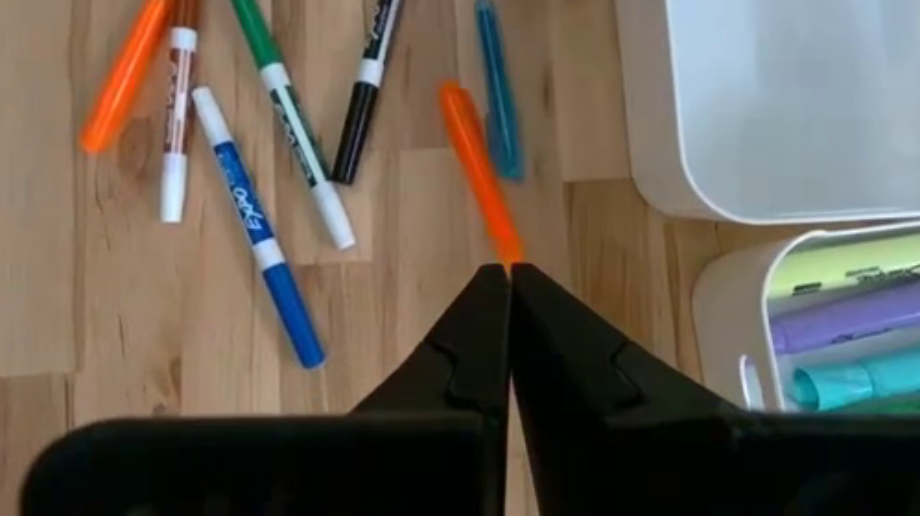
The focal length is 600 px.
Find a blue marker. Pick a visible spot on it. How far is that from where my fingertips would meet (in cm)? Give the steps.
Where the fingertips would meet: pixel (513, 287), depth ≈ 10.9 cm
Blue marker: pixel (266, 249), depth ≈ 26.0 cm
Ahead = object depth - fingertip depth = 26.0 - 10.9 = 15.1 cm
Right of the fingertips ≈ -9.3 cm
Down from the fingertips ≈ 0.9 cm
Distance = √(ahead² + right² + down²) = √(15.1² + (-9.3)² + 0.9²) = 17.8 cm
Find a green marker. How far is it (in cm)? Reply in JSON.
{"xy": [266, 54], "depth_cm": 27.3}
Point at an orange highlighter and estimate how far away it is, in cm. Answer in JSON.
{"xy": [115, 104], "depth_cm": 27.2}
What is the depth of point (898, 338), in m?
0.25
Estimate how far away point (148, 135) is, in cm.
27.9
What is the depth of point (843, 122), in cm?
27.1
